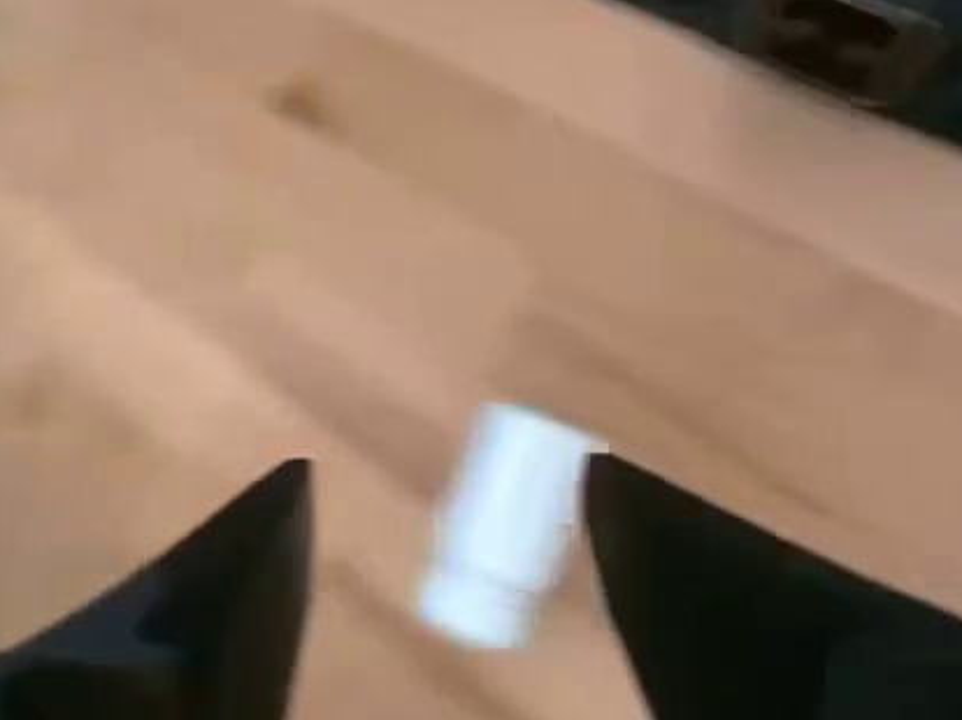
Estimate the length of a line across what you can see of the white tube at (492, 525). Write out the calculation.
Real size ≈ 4.6 cm
Edges: (441, 506), (565, 553)
Size in the image = √((565 − 441)² + (553 − 506)²) = 133 px
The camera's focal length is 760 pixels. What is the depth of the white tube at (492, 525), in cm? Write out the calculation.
Distance = focal length × real size / size in the image = 760 × 4.6 / 133 = 26.3 cm
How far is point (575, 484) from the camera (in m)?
0.255
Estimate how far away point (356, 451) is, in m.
0.292
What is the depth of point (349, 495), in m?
0.290
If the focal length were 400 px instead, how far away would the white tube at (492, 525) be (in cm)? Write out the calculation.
Distance = focal length × real size / size in the image = 400 × 4.6 / 133 = 13.8 cm
